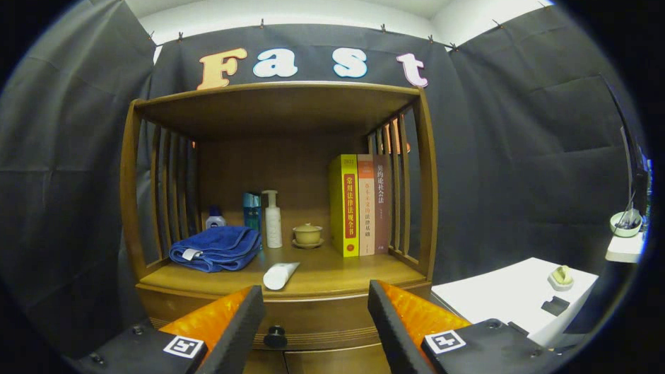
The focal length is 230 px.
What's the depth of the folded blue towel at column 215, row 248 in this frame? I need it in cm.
The folded blue towel at column 215, row 248 sits 46.4 cm from the camera.
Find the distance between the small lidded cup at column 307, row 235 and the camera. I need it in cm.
In camera coordinates, the small lidded cup at column 307, row 235 has a depth of 64.7 cm.
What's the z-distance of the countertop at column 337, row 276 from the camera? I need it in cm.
The distance between the lens and the countertop at column 337, row 276 is 44.9 cm.
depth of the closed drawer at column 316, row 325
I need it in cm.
The closed drawer at column 316, row 325 is at a depth of 33.8 cm.
